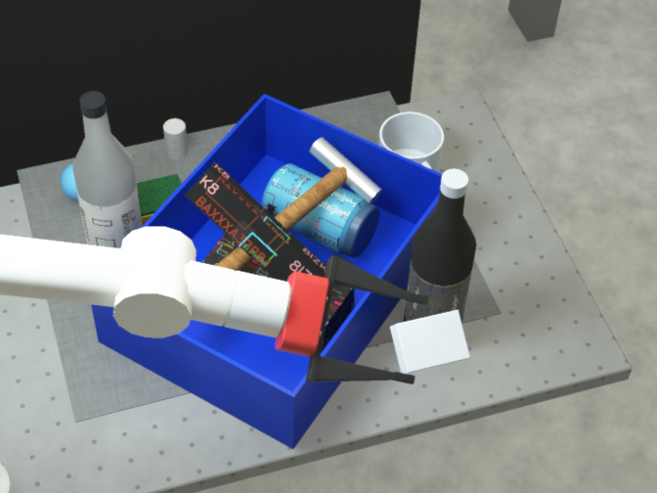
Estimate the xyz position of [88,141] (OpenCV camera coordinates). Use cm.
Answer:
(-29.3, -12.8, 154.1)

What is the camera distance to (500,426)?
249.1 centimetres

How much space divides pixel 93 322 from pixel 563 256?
64.9 centimetres

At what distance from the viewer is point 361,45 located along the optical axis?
2.211 meters

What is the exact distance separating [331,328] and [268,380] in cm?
16.4

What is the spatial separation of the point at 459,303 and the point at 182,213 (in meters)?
0.395

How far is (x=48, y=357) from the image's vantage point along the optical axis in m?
1.632

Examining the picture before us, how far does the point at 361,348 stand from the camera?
5.364ft

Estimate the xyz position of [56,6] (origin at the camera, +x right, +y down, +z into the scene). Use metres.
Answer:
(-0.419, -0.370, 1.946)

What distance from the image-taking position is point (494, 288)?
1723 mm

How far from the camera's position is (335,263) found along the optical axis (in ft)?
4.030

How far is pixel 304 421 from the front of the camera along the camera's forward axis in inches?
60.84

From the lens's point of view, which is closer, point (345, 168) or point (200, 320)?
point (200, 320)

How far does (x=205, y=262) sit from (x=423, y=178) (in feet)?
1.034

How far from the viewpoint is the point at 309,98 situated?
2272 millimetres

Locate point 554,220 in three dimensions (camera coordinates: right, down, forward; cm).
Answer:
(50.4, -5.8, 282.9)

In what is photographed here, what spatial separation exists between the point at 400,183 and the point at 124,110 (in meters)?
0.627

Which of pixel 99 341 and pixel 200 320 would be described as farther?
pixel 99 341

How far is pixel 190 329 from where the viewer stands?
1.661 m

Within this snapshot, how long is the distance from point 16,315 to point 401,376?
65.7 centimetres
